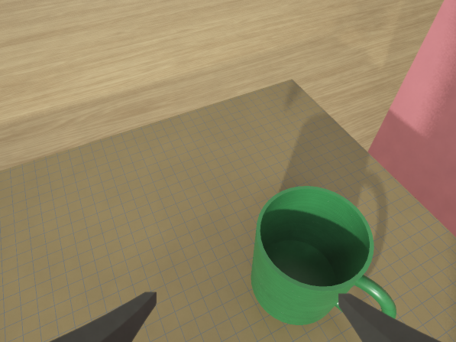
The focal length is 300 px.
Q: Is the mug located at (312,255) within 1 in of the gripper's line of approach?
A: no
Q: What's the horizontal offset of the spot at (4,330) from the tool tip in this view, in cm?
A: Maybe 22.0 cm left.
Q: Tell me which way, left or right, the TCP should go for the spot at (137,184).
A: I'd say left.
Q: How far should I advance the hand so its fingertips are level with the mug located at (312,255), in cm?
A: 17.6 cm from the fingertips.
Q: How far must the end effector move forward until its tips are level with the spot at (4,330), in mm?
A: 127 mm in the pointing direction.
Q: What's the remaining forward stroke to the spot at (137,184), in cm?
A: I'd say 23.0 cm.
